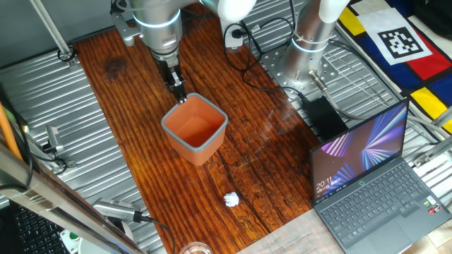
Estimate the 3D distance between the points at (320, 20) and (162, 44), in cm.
49.8
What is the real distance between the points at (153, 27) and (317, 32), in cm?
54.4
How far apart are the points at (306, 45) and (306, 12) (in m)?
0.12
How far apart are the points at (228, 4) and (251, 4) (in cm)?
6.2
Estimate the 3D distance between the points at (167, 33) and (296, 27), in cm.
50.8
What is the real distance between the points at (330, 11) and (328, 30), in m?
0.10
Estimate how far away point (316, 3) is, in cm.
91.5
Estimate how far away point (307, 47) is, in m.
1.07
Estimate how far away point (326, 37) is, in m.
1.03
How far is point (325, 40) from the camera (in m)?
1.05
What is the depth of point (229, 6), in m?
0.61
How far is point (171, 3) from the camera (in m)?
0.65
